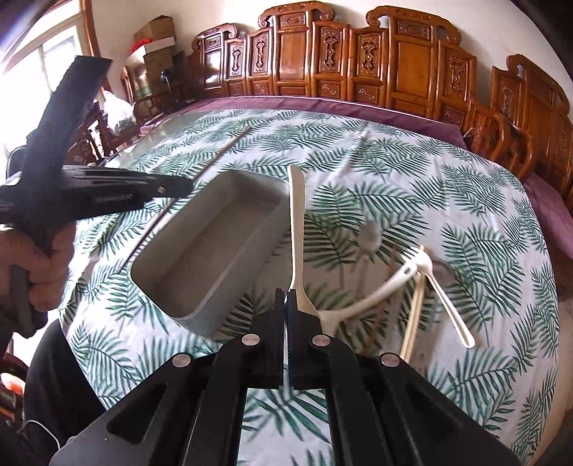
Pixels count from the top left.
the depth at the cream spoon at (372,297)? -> Around 216mm.
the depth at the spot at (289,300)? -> Around 112mm.
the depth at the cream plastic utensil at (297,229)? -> Around 151mm.
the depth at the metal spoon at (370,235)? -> Around 260mm.
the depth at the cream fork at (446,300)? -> Around 190mm.
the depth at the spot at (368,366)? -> Around 68mm.
